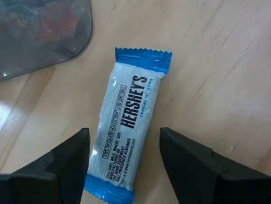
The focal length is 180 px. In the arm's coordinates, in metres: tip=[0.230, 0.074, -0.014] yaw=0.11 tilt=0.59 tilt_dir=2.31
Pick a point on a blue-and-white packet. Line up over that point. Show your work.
Blue-and-white packet: at (130, 121)
Going straight down, the gripper lands at: (126, 135)
Gap right in the image ≈ 0.007 m
Gap up in the image ≈ 0.007 m
Image right, in the arm's axes = (cos(yaw), sin(yaw)) = (cos(0.11), sin(0.11)) = (0.994, 0.110)
Image up, in the arm's axes = (-sin(yaw), cos(yaw)) = (-0.110, 0.994)
Move = gap right · image right + gap up · image up = 0.007 · (0.994, 0.110) + 0.007 · (-0.110, 0.994) = (0.006, 0.008) m
Goal = tip + move = (0.230, 0.074) + (0.006, 0.008) = (0.236, 0.082) m
Distance to move = √(0.006² + 0.008²) = 0.010 m
Lined up to begin with (within 0.02 m)? 0.010 < 0.02, so yes
